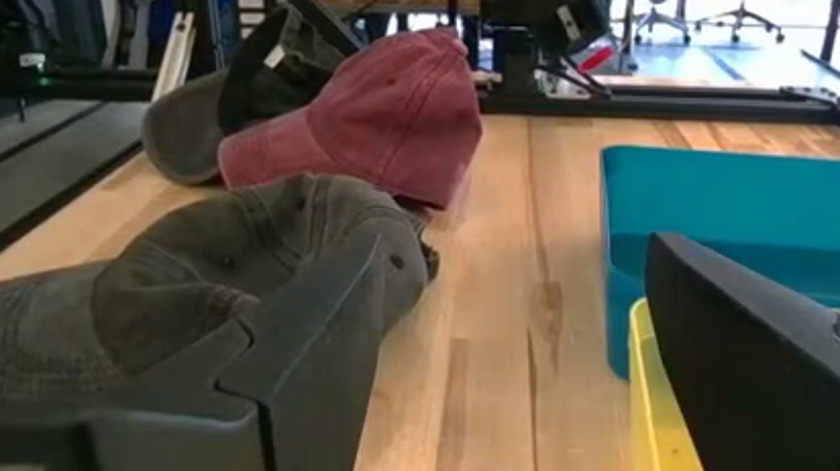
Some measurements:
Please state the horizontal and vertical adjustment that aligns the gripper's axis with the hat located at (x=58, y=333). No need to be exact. 20 centimetres left / 13 centimetres down.
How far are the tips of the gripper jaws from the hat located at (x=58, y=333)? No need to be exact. 29 centimetres.
